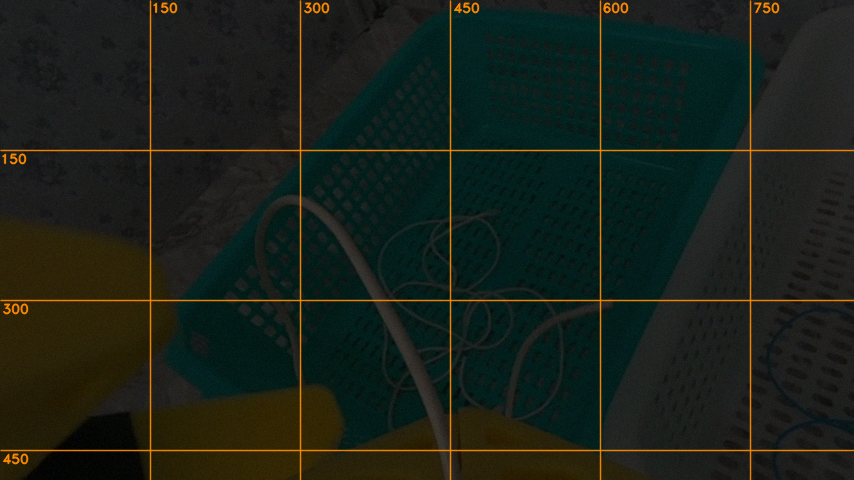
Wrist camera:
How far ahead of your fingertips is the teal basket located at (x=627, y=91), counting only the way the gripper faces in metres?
roughly 0.362 m
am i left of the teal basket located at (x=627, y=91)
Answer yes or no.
yes
